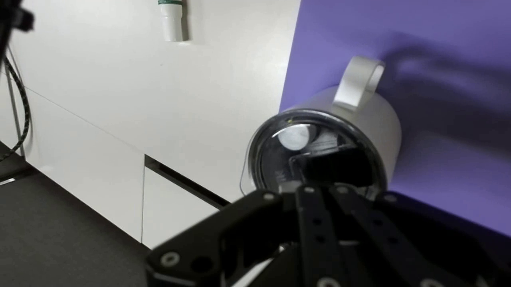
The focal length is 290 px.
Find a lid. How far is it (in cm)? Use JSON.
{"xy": [309, 148], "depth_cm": 17.0}
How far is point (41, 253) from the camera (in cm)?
46.5
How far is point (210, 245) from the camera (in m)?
0.092
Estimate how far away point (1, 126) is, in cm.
60.8
